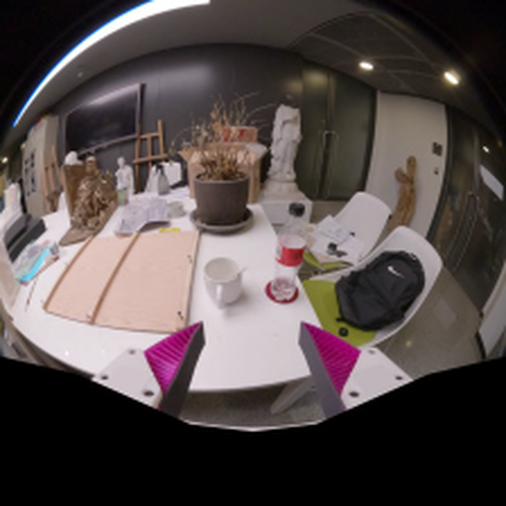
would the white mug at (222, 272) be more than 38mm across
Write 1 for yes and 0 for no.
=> 1
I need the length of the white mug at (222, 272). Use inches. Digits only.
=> 4.7
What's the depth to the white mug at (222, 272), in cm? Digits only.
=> 50.1
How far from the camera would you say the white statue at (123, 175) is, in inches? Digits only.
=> 78.8
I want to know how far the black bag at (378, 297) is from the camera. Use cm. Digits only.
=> 72.0
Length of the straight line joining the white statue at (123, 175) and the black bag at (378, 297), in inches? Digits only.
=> 112.4
